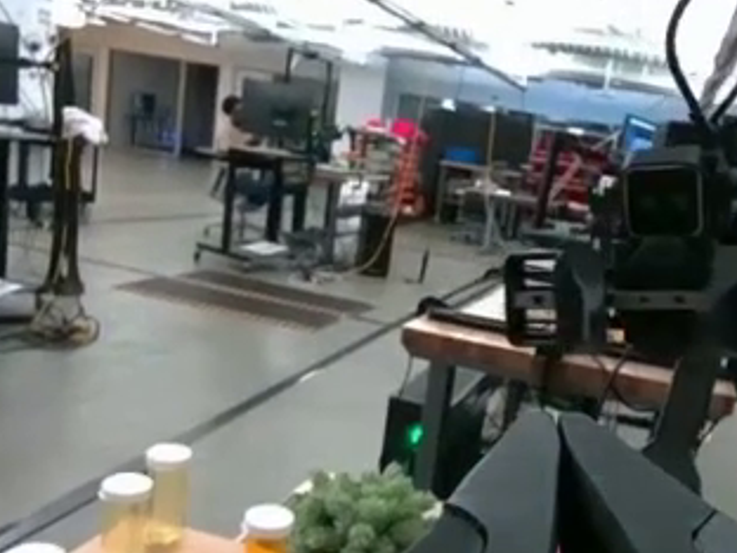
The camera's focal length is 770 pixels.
**Depth to the surface at <48, 488>, please.**
2.54 m

**Find the depth of the potted plant at <357, 514>.**
0.60 m

**Is it the surface at <161, 161> or the surface at <407, 46> that's farther from the camera?**
the surface at <161, 161>

**Work out how far the potted plant at <357, 514> is from the surface at <596, 38>.**
4.94 m

**how far away is the surface at <277, 185> from the camera in this shot**
5.86 m

